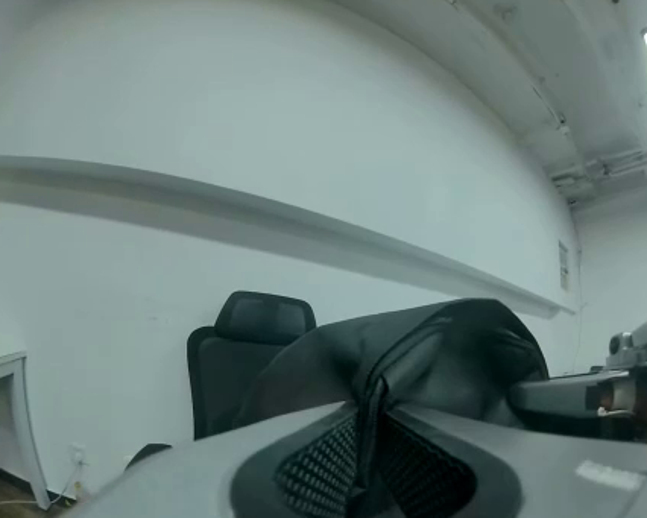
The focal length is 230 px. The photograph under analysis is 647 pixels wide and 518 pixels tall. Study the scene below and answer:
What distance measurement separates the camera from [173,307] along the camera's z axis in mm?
781

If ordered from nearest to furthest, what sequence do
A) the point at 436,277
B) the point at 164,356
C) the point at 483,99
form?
the point at 164,356
the point at 436,277
the point at 483,99

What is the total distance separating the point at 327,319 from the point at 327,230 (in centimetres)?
39.1

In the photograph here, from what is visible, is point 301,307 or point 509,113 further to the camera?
point 509,113

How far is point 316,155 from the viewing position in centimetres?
88.5

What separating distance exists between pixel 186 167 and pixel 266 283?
506 millimetres

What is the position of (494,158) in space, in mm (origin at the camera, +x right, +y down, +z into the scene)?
(1214, -788, 1376)

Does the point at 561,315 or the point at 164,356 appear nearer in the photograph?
the point at 164,356

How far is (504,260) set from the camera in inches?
47.31

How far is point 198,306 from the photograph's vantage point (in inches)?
31.92

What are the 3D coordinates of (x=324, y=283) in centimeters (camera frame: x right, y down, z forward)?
(0.2, 10.3, 98.0)

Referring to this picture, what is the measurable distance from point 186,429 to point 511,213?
221.2cm

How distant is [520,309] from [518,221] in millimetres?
734

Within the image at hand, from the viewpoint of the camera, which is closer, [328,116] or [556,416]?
[556,416]

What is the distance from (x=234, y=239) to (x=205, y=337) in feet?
1.267

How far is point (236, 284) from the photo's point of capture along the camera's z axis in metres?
0.870

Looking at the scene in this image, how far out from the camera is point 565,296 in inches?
61.92

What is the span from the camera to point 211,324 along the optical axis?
0.812 m

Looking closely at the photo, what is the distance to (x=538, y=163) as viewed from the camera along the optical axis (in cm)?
175.6

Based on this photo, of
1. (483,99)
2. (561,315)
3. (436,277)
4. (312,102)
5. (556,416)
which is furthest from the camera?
(561,315)

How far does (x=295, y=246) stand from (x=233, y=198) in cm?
30.8

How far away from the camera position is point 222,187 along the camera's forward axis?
0.773 meters

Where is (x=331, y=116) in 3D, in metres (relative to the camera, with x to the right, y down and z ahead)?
(0.023, -0.626, 0.948)
